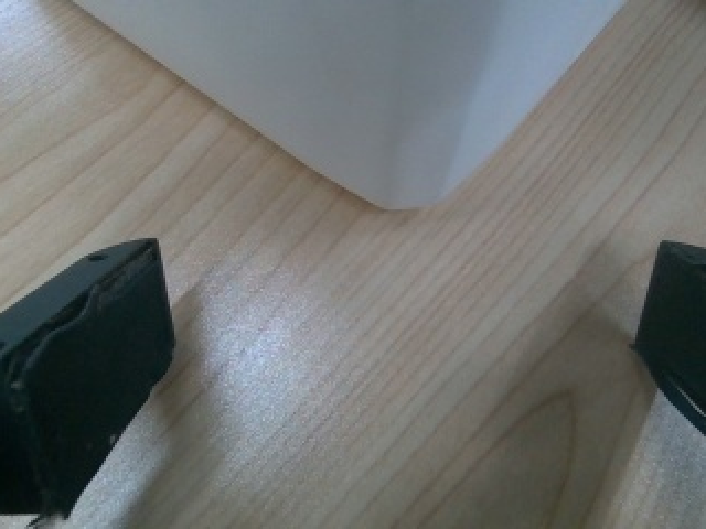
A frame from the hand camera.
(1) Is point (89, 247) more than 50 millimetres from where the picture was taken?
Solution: Yes
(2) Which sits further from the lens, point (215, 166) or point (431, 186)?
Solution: Point (215, 166)
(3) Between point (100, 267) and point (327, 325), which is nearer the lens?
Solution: Point (100, 267)
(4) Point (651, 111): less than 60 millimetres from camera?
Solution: No
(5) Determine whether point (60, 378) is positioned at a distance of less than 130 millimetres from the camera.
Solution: Yes
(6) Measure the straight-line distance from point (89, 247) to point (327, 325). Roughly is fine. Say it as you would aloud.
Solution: Fifty-seven millimetres
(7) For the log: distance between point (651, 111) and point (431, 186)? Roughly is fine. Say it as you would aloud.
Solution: Seventy-nine millimetres
